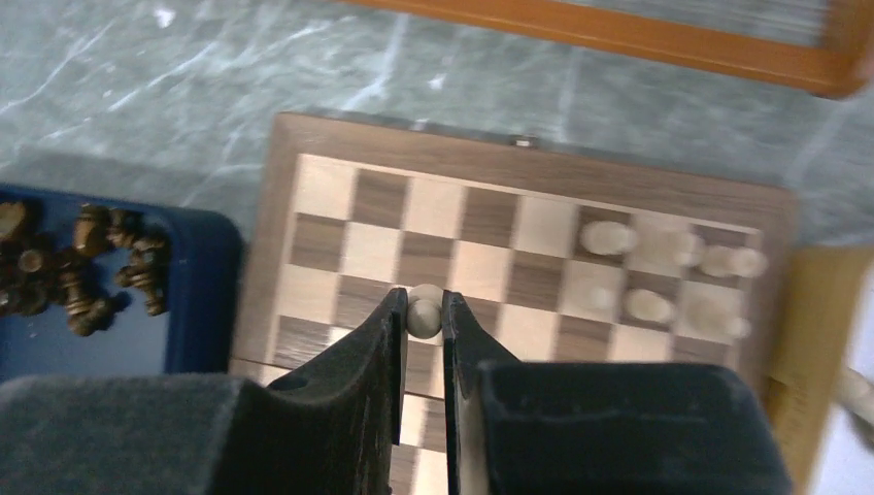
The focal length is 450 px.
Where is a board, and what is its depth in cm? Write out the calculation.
Location: (402, 208)
Endpoints: (254, 243), (769, 318)
Size in pixels = sqrt((769 - 254)^2 + (318 - 243)^2) = 520 px
Actual size: about 28.5 cm
Distance from the camera = focal length * actual size / size in pixels = 450 * 28.5 / 520 = 24.7 cm
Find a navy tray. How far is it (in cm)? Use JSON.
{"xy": [177, 340], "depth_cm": 23.0}
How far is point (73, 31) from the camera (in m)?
0.288
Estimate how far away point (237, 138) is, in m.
0.281
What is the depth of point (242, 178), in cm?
28.1
